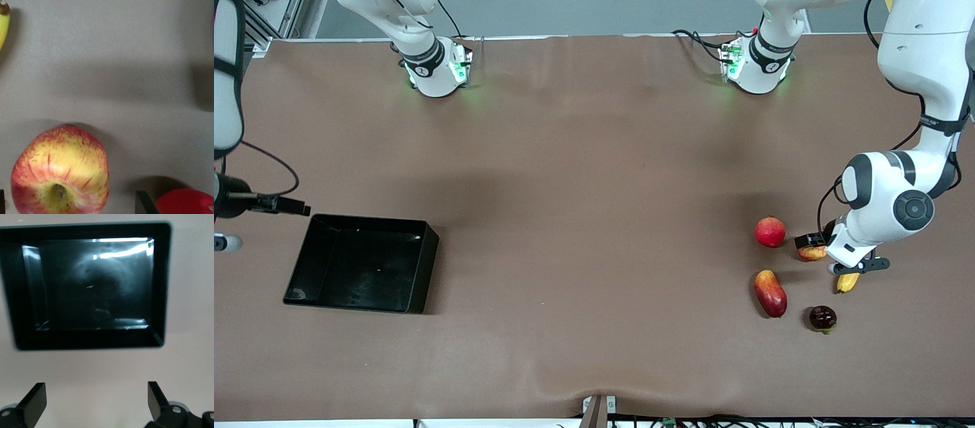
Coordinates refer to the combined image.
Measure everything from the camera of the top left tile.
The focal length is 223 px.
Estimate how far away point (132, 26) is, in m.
0.18
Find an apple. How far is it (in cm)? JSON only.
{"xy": [60, 178], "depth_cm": 14.3}
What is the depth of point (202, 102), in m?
0.19
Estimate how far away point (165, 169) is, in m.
0.20
